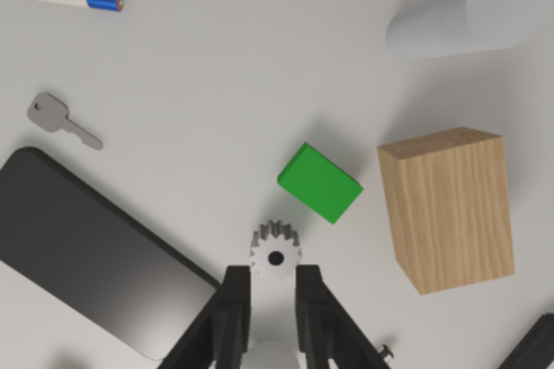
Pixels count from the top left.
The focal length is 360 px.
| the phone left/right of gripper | Left |
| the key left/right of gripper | Left |
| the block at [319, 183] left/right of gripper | Right |
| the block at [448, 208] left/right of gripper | Right |
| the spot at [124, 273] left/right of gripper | Left |
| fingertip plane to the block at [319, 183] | 101 millimetres |
